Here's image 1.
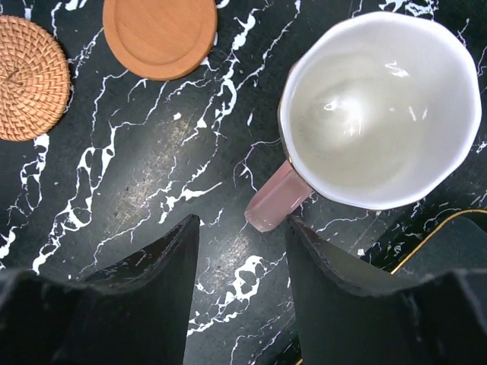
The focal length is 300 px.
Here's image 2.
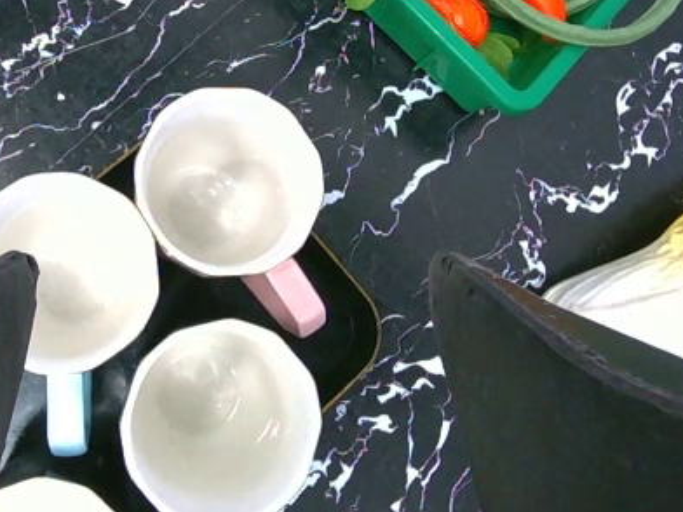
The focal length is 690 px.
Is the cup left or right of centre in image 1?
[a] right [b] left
a

